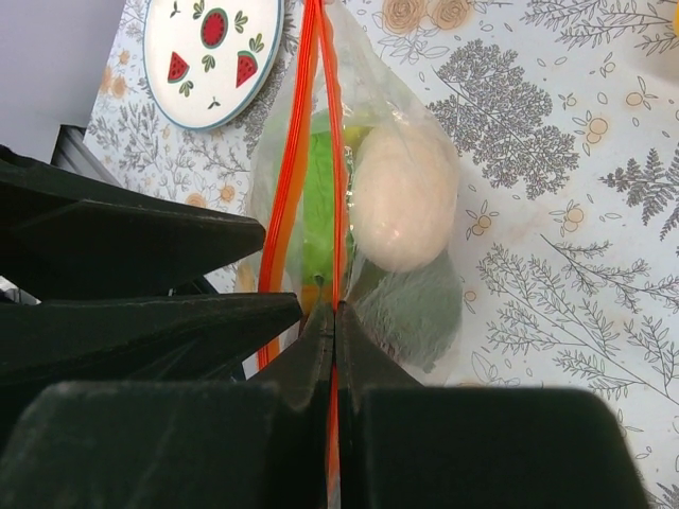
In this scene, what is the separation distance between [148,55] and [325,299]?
48.1 cm

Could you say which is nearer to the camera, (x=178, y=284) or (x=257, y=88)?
(x=178, y=284)

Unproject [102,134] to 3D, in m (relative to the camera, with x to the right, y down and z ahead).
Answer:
(-0.330, -0.174, 0.574)

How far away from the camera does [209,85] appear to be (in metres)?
0.447

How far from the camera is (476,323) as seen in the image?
32.5 cm

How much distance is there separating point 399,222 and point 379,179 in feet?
0.065

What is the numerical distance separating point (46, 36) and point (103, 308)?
0.612m

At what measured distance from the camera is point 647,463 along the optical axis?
0.893ft

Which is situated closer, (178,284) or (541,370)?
(178,284)

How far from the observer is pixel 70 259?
13.0cm

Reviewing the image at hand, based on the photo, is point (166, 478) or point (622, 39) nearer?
point (166, 478)

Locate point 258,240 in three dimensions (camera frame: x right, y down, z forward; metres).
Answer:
(-0.031, -0.007, 0.161)

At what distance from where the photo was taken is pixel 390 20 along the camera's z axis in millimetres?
345

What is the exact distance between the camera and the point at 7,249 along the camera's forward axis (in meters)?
0.119

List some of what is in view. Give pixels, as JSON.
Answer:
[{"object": "strip", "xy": [281, 202]}]

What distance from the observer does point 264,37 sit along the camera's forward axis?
403 mm

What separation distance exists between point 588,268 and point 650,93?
116mm

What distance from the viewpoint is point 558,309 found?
0.964 ft
